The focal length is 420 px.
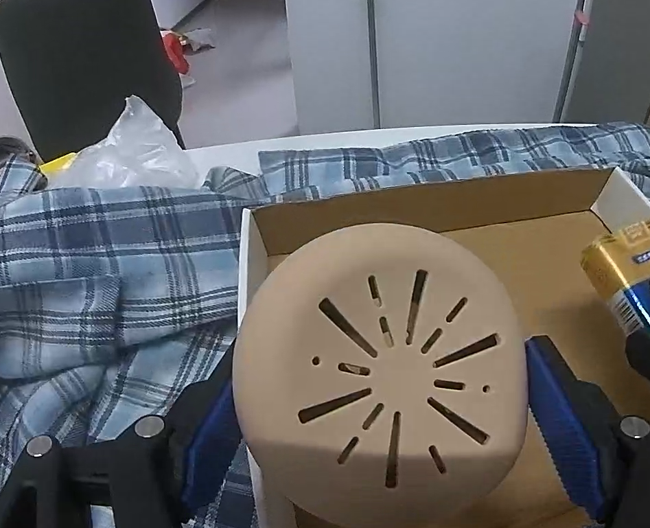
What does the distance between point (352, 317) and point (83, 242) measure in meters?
0.172

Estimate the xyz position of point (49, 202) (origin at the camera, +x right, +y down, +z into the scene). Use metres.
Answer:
(-0.158, -0.030, 0.200)

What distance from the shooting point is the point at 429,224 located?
0.808 ft

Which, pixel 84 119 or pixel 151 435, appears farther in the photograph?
pixel 84 119

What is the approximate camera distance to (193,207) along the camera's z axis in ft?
0.789

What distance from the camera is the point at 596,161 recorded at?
286mm

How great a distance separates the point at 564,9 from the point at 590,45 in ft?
0.471

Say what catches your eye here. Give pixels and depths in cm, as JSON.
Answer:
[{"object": "plastic bag", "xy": [134, 158], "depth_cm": 27.5}, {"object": "black chair", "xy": [86, 48], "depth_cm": 68.9}, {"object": "open cardboard box", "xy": [464, 206], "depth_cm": 23.9}]

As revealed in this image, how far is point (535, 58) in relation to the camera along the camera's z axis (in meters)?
1.102

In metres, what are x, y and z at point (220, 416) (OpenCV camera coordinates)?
(-0.024, 0.034, 0.089)

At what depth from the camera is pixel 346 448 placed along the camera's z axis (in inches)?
3.57

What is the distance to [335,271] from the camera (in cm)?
10.2

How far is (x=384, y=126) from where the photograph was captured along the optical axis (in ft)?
4.494

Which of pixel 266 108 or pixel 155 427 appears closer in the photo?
pixel 155 427

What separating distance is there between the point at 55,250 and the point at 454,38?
49.17 inches

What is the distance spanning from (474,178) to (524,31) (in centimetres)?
116.5

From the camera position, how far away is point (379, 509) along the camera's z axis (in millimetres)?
89

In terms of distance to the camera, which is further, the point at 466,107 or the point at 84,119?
the point at 466,107
